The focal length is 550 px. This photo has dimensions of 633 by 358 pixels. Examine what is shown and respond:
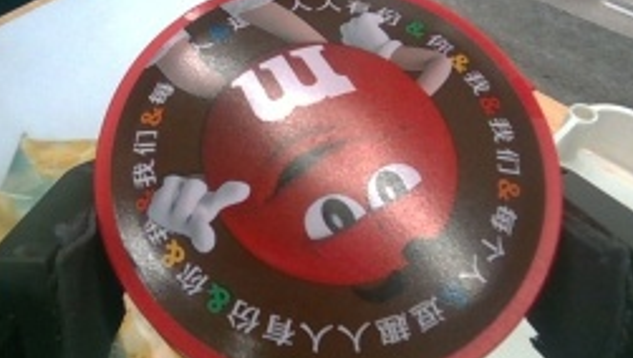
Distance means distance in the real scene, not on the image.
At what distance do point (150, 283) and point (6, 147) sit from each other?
34.9 centimetres

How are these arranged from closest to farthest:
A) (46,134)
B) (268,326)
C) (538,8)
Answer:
(268,326) → (46,134) → (538,8)

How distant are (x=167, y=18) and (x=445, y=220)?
0.421 metres

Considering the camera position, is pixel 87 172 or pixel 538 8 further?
pixel 538 8

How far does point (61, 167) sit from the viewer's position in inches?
12.60

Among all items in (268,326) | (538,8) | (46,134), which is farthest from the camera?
(538,8)

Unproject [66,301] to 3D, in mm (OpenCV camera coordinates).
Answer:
(-32, 16, 67)

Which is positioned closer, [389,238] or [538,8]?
[389,238]

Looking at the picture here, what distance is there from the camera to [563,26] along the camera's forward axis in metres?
1.489

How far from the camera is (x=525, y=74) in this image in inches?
54.22

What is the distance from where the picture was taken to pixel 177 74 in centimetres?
8.4

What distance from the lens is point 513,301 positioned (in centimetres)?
7.4

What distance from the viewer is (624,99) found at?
133.8cm

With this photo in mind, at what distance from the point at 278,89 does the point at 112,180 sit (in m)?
0.028

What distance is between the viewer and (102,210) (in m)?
0.074

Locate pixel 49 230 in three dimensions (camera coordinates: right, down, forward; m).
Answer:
(-0.036, 0.007, 0.071)

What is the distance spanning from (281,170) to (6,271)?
1.50 inches

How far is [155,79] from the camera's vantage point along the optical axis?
0.083 m

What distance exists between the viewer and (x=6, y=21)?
440mm

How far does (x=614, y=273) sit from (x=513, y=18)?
1.570 meters

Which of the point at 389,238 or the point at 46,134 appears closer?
the point at 389,238

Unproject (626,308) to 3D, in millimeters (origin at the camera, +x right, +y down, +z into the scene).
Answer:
(40, 17, 75)
